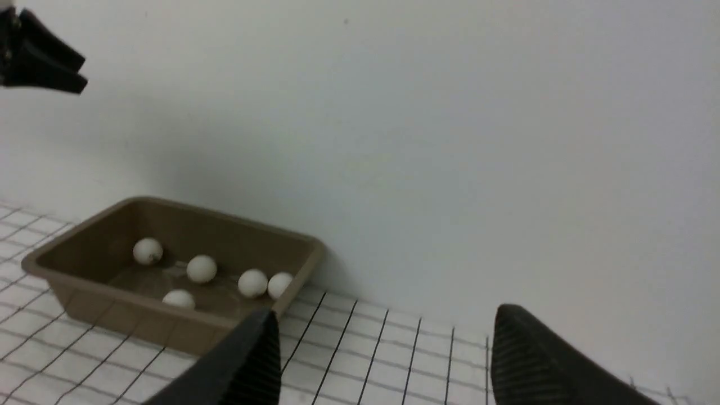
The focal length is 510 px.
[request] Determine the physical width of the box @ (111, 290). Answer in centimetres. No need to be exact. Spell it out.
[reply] fifteen centimetres
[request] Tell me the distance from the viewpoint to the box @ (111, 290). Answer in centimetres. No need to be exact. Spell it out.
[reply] forty-six centimetres
